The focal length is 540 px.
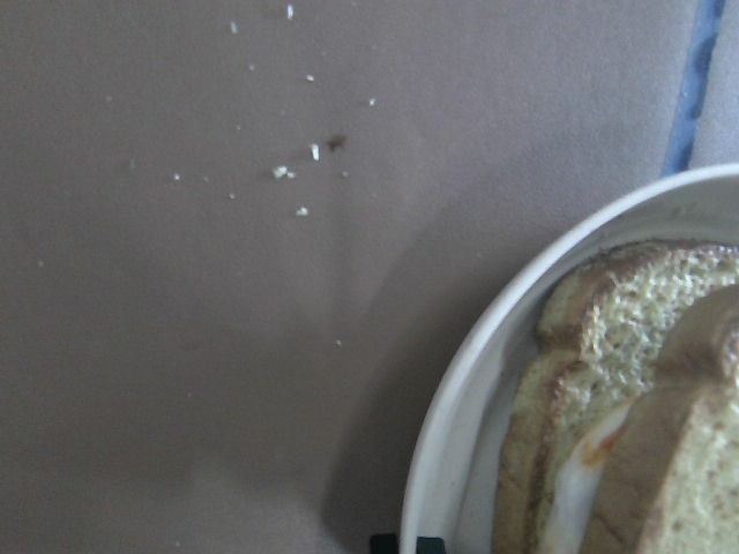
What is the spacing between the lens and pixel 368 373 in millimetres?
151

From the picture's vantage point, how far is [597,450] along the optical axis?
0.439ft

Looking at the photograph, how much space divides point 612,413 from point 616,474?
0.016m

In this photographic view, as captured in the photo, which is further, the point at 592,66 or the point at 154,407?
the point at 592,66

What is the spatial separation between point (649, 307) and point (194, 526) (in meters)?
0.133

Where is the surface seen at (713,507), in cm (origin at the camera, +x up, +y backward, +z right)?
(-5.0, -11.7, 7.5)

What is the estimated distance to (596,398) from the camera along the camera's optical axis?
0.139m

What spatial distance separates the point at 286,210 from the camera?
13.7cm

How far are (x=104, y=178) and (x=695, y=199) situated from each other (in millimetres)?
157

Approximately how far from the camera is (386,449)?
15.6 cm

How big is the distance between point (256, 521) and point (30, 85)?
0.398ft

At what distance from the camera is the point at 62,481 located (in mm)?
132

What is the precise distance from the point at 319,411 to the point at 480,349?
47 mm

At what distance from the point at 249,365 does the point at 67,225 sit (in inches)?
2.15

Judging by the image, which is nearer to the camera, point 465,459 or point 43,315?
point 43,315

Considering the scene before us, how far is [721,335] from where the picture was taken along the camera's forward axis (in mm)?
119

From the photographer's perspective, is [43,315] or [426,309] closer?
[43,315]

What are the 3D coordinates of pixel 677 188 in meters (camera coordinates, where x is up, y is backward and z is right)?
(0.025, -0.146, 0.084)

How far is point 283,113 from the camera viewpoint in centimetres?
13.3

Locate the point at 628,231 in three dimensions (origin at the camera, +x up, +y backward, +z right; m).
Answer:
(0.014, -0.153, 0.074)

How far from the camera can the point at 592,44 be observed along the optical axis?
15.5 centimetres
